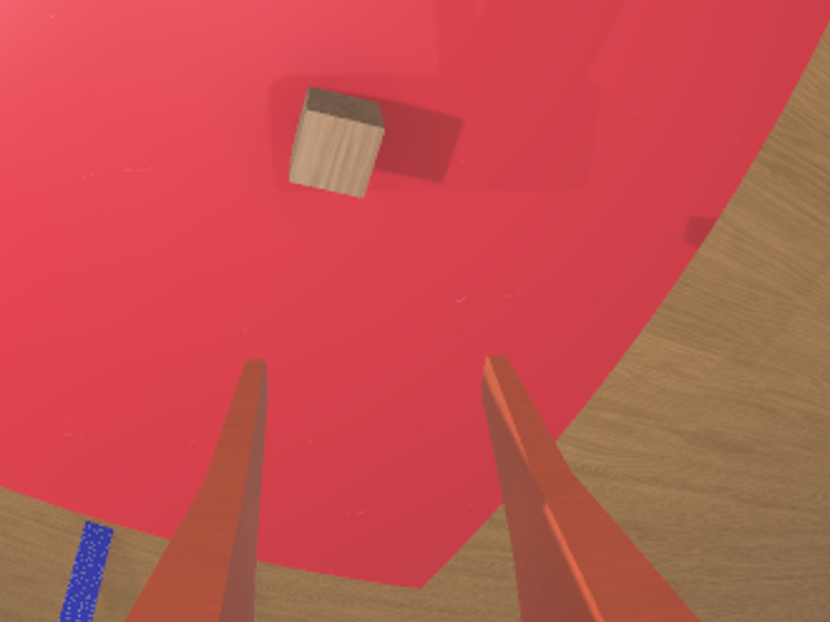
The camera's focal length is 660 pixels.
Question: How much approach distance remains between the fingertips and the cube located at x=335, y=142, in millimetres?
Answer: 108 mm

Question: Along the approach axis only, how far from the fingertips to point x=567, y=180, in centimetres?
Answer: 13.8 cm

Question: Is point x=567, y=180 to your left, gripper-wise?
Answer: no

